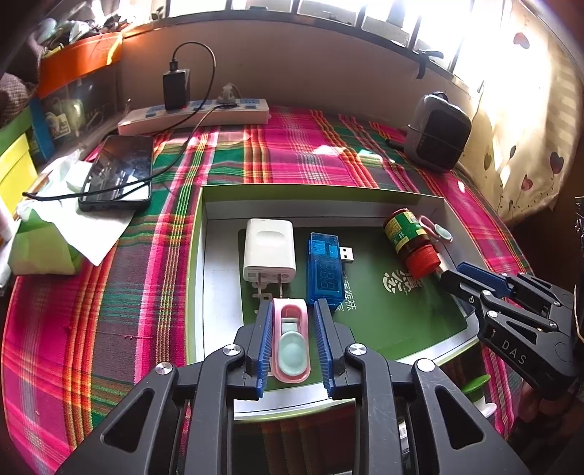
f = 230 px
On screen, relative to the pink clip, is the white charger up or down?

up

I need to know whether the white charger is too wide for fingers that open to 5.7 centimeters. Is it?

no

